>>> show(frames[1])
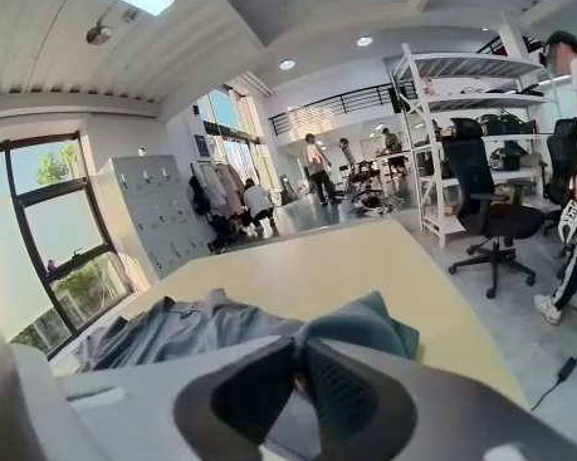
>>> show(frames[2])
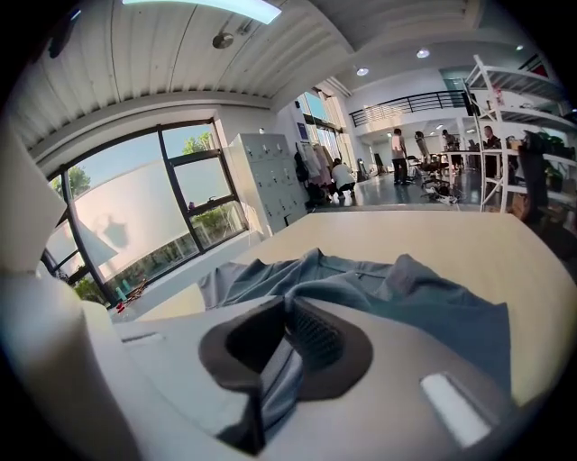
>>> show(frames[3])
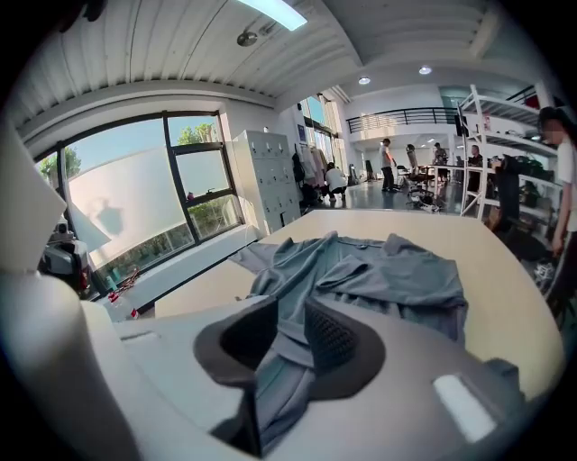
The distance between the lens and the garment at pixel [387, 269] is 0.27 m.
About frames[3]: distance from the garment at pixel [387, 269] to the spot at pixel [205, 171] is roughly 2.56 m
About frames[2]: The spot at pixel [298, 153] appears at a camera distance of 2.69 m.
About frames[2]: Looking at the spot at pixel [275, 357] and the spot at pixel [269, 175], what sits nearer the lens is the spot at pixel [275, 357].
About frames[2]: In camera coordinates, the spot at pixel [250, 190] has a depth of 1.95 m.
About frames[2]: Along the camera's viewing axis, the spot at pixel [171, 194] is 1.61 m out.
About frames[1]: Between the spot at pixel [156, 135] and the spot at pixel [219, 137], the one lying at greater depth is the spot at pixel [219, 137].
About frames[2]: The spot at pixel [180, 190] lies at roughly 1.64 m from the camera.
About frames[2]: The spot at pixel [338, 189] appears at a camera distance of 3.14 m.
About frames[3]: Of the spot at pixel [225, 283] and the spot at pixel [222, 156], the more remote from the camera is the spot at pixel [222, 156].
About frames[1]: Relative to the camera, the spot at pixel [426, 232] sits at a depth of 1.98 m.
